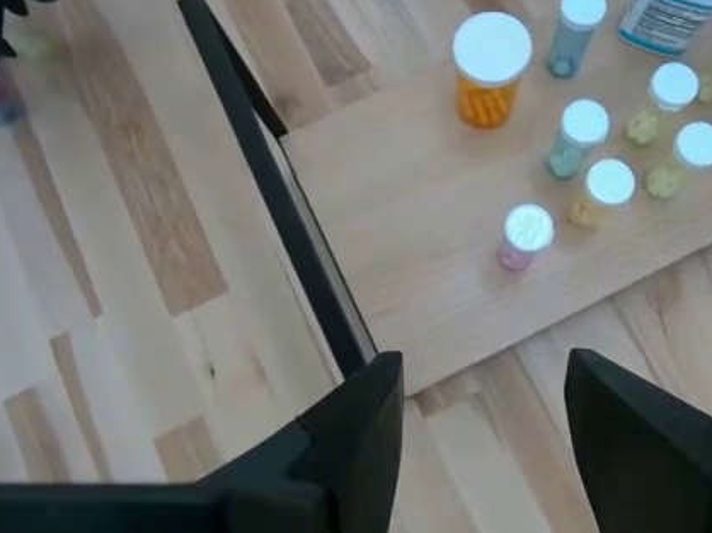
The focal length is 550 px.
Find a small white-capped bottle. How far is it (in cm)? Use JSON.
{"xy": [585, 121], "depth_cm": 31.1}
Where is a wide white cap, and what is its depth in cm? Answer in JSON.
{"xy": [493, 45], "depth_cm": 31.5}
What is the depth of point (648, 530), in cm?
7.4
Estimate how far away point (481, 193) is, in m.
0.369
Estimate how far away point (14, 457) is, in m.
0.383
